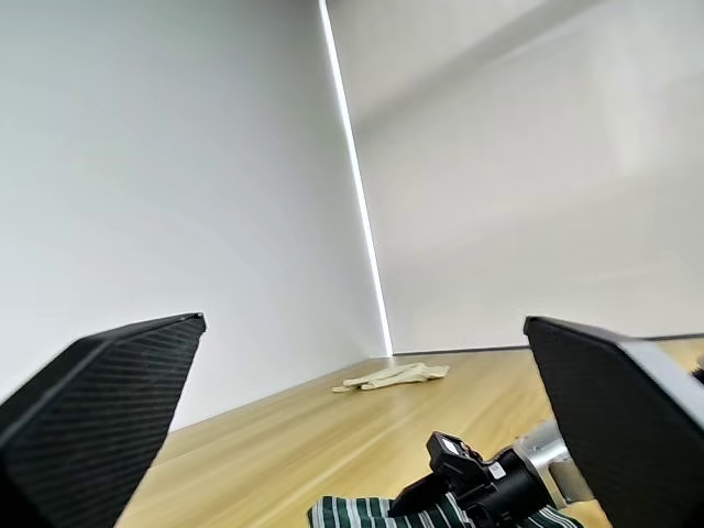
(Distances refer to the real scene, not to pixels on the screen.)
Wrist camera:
### how far apart point <130, 497> and point <531, 130>
Roughly is fine. Write numbers in words.
ninety-nine centimetres

### What's nearer the camera in this picture, point <405, 259> or point <686, 501>?
point <686, 501>

### please estimate depth for point <531, 130>
Roughly is fine. Write numbers in words.
eighty-three centimetres

### I want to know how far point <130, 497> is from the camera. Roughly is fine. Write numbers in words.
six centimetres

